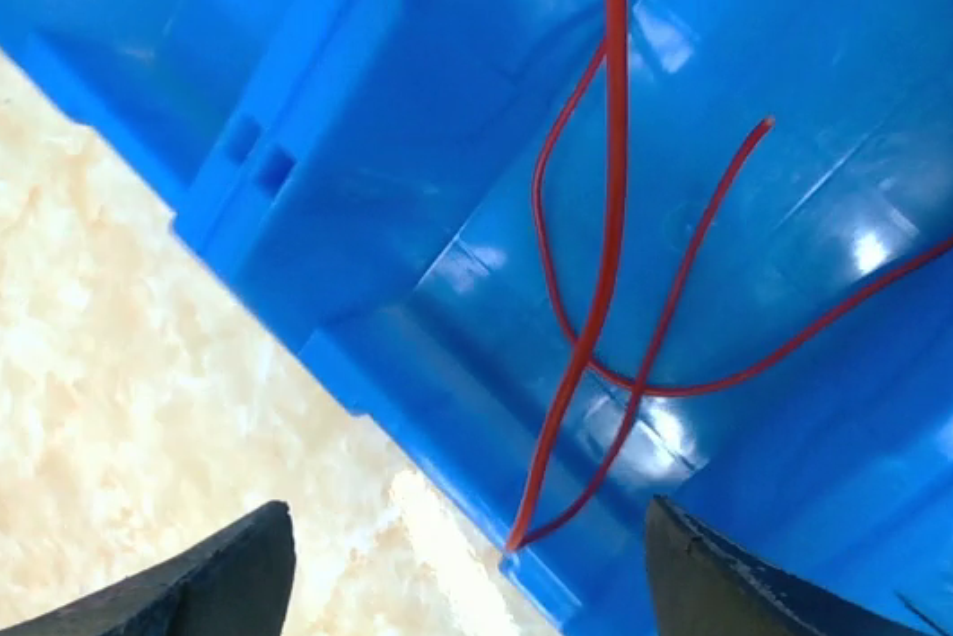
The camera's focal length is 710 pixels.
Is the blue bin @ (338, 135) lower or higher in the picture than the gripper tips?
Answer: higher
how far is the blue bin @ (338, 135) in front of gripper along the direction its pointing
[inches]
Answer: around 3.0 inches
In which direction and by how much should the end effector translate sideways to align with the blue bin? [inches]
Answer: 1.2 inches left
